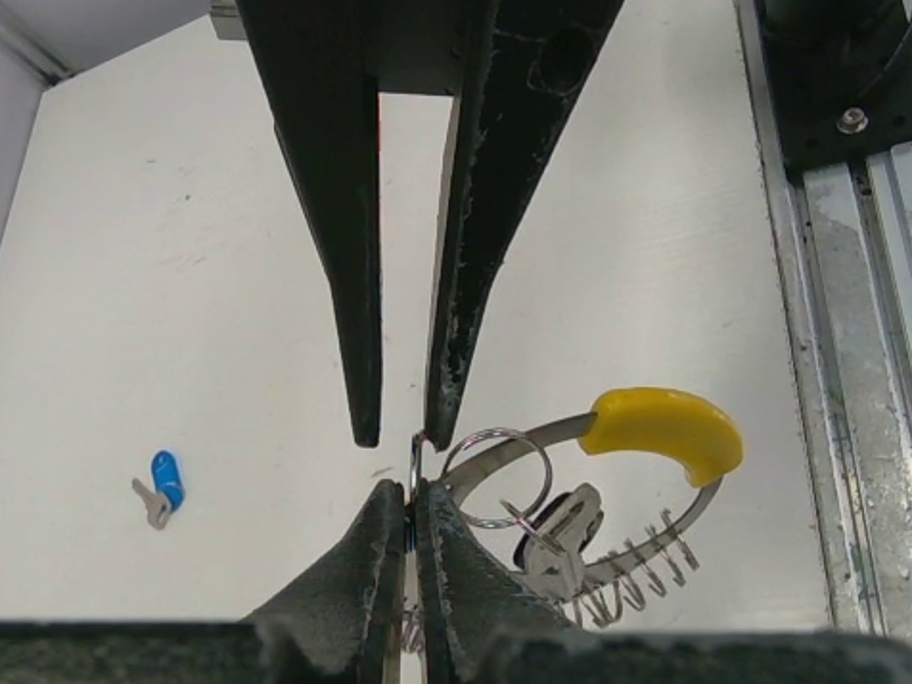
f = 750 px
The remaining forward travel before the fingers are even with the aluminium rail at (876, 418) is fourteen centimetres.
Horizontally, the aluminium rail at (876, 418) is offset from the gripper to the right.
